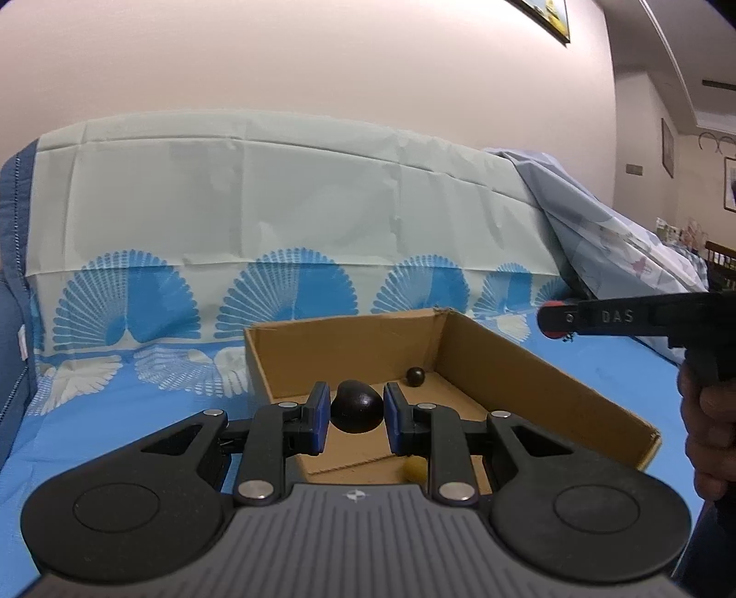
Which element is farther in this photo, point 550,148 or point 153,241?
point 550,148

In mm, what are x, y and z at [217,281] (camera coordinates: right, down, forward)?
(-236, -45, 539)

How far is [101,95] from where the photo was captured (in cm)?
46.5

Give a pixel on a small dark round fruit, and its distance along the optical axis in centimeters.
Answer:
[415,376], 46.7 centimeters

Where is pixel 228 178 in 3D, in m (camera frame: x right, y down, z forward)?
(-0.223, -0.224, 0.530)

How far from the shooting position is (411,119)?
0.827 m

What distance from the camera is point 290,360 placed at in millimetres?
404

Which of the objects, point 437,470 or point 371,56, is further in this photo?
point 371,56

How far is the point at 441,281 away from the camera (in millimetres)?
767

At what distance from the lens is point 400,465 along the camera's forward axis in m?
0.328

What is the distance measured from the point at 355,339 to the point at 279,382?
0.110 m

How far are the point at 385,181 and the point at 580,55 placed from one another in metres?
1.584

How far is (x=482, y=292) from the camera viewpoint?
84.1 centimetres

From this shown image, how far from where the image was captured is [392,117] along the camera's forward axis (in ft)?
2.623

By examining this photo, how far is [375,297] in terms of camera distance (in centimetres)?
70.1

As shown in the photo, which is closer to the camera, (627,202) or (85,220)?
(85,220)

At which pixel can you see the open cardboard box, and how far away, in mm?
(529, 382), 358 mm

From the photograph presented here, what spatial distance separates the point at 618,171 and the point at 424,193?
2.717 meters

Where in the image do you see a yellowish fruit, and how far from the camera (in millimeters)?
(414, 469), 302 millimeters

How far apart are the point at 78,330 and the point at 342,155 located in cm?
58.2
